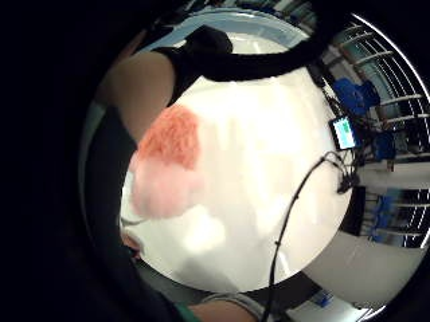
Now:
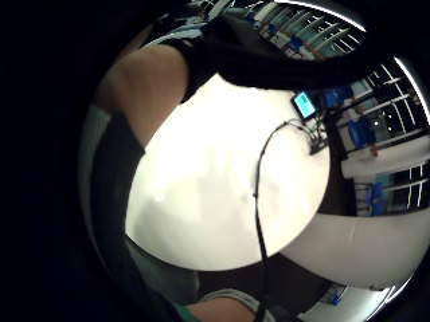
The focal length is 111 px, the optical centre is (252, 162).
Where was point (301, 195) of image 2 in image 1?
[320, 234]
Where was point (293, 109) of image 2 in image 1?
[331, 136]
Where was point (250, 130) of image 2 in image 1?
[287, 182]
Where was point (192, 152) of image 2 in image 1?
[222, 218]
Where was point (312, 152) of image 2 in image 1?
[340, 189]
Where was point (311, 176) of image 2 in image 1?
[333, 215]
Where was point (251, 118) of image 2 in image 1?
[289, 163]
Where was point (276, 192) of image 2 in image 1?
[299, 237]
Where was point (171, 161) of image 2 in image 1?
[199, 227]
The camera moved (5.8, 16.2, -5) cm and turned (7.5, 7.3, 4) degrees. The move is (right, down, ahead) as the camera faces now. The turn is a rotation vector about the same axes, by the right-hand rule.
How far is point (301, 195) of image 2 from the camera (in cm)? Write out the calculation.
Match in image 1: (320, 234)
Lens distortion: too large to triangulate
Depth by eye ≈ 31.7 cm
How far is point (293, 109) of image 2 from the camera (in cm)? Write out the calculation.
Match in image 1: (331, 136)
Lens distortion: too large to triangulate
Depth by eye ≈ 42.1 cm
